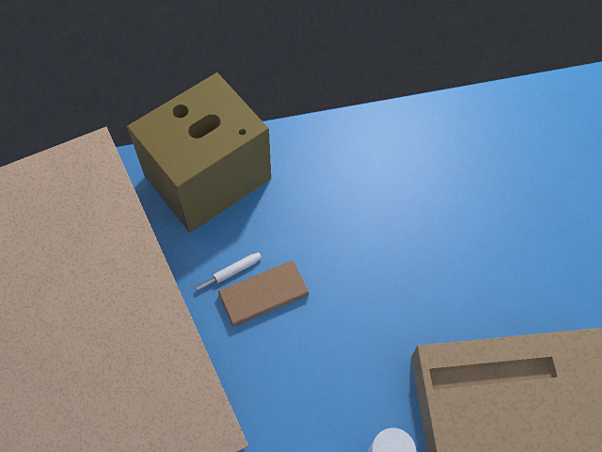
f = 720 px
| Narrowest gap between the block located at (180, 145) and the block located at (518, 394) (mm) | 195 |
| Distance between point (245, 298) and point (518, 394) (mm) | 217 |
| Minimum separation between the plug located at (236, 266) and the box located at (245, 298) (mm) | 8 |
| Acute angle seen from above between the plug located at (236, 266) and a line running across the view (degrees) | 31 |
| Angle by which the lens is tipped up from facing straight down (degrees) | 27 |
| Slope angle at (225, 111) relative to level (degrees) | 0 |
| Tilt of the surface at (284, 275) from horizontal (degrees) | 0 |
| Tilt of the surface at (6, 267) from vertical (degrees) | 74 |
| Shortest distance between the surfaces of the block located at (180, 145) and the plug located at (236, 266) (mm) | 45 |
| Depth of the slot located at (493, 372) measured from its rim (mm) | 10 |
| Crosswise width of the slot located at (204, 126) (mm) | 15 |
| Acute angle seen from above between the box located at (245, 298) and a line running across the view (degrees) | 25 |
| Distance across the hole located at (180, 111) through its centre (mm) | 13 |
